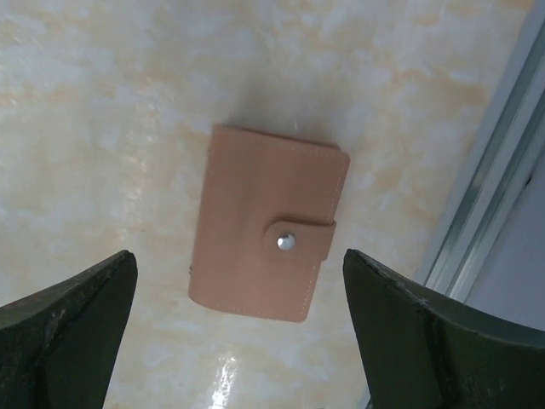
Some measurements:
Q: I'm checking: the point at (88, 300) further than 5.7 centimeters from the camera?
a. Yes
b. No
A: a. Yes
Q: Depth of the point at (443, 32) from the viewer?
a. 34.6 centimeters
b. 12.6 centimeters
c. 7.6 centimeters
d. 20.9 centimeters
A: d. 20.9 centimeters
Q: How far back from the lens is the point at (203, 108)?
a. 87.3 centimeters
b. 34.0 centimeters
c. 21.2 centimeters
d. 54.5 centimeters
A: c. 21.2 centimeters
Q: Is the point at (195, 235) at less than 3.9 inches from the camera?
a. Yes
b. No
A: b. No
